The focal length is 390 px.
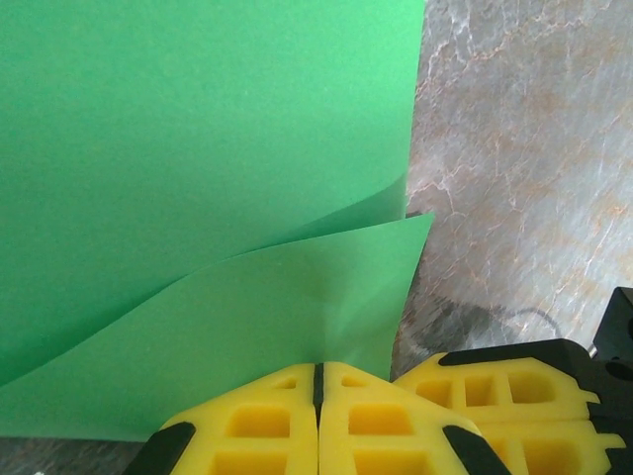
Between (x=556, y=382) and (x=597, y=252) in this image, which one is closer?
(x=556, y=382)

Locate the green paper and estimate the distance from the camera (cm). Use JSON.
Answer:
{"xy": [198, 148], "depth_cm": 5.8}

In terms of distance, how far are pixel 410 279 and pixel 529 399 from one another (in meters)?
0.046

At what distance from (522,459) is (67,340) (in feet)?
0.300

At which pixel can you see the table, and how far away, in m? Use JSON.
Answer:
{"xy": [524, 148], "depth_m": 0.128}

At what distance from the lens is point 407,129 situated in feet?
0.281

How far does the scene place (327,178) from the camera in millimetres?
75

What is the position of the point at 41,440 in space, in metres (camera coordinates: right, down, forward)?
(-0.040, 0.030, 0.057)

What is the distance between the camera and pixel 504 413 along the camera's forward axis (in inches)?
3.70

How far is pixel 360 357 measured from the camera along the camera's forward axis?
0.100 m

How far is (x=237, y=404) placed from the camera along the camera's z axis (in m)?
0.070

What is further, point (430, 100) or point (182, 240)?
point (430, 100)

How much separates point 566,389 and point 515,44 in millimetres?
90

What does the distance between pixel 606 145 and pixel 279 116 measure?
0.621 feet

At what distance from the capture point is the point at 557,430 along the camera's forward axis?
86mm

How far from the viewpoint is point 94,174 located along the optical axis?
0.050 m

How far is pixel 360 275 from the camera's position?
8.8 cm

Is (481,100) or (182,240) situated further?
(481,100)

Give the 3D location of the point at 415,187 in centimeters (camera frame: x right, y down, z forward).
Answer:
(2.6, -1.3, 9.6)
